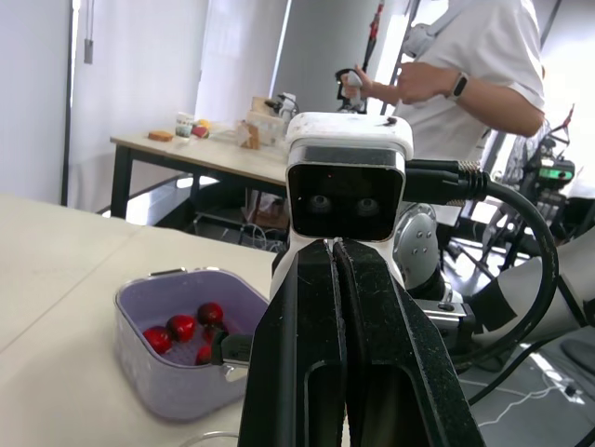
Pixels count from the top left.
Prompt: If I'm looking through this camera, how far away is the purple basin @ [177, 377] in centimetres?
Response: 29.5

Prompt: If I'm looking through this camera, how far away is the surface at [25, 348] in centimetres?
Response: 35.9

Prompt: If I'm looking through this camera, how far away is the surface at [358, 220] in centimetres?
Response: 14.0

